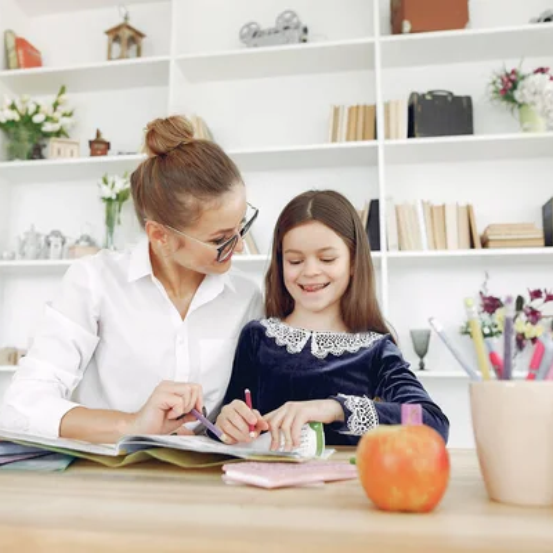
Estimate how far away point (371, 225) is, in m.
2.85
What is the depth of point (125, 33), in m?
3.40
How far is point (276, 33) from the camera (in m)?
3.16
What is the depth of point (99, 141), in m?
3.31
